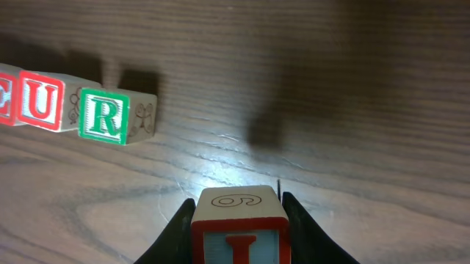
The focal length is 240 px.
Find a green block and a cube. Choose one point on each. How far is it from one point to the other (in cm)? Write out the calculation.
Green block: pixel (103, 121), depth: about 12.8 cm
Cube: pixel (49, 90), depth: about 13.1 cm
Offset in the image plane: about 3.7 cm
Depth offset = 13.1 - 12.8 = 0.3 cm
Total distance = sqrt(offset in the image plane^2 + depth offset^2) = sqrt(3.7^2 + 0.3^2) = 3.7 cm
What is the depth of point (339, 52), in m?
0.13
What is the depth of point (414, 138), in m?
0.13
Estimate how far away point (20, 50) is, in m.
0.17
